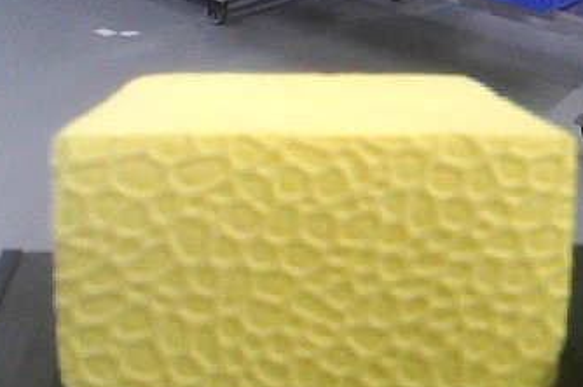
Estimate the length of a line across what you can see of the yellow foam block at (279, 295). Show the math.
Actual size ≈ 5.1 cm
Opposite edges: (54, 295), (569, 295)
Size in the image = 569 - 54 = 515 px
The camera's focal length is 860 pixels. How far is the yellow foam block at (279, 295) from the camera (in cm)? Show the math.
Distance = focal length × actual size / size in the image = 860 × 5.1 / 515 = 8.5 cm
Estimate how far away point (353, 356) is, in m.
0.086
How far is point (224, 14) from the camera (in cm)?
298.2
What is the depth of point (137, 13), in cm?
305.2
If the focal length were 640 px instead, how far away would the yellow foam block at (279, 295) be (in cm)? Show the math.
Distance = focal length × actual size / size in the image = 640 × 5.1 / 515 = 6.3 cm
